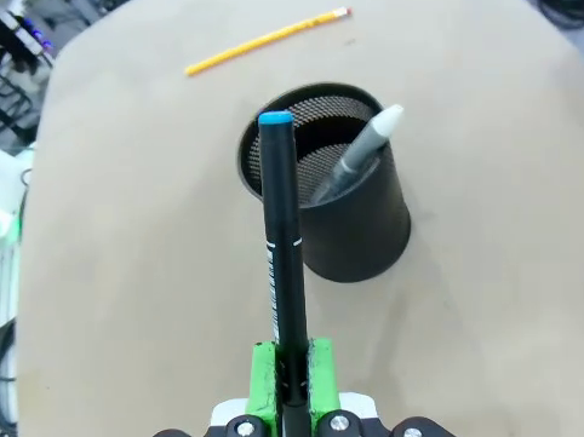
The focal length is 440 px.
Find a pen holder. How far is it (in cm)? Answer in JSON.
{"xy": [356, 231], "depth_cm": 23.3}
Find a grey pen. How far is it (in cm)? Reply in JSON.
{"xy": [376, 134], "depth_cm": 18.9}
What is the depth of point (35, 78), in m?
2.241
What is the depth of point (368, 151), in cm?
20.0
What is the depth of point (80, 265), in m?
0.378
